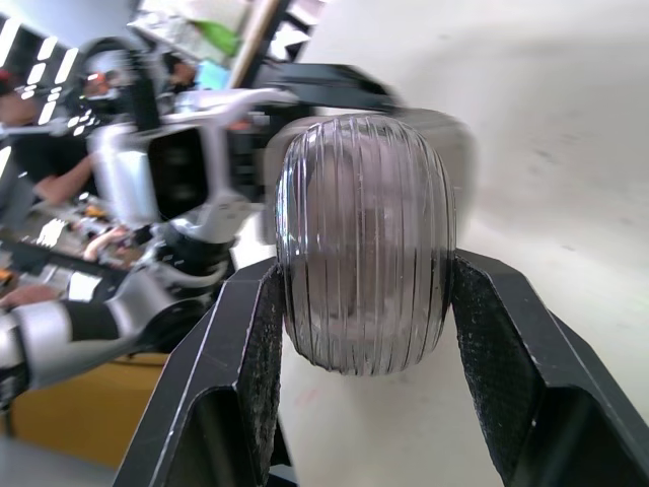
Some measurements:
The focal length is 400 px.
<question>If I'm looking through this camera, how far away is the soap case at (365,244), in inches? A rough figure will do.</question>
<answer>around 3 in</answer>
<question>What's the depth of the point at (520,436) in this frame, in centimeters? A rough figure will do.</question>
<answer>around 6 cm</answer>
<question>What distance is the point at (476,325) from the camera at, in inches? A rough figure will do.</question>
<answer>around 3 in</answer>
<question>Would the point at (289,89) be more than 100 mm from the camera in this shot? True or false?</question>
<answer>true</answer>
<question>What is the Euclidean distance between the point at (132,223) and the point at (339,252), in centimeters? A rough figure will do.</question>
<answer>around 14 cm</answer>
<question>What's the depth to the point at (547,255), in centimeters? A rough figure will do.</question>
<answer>around 19 cm</answer>
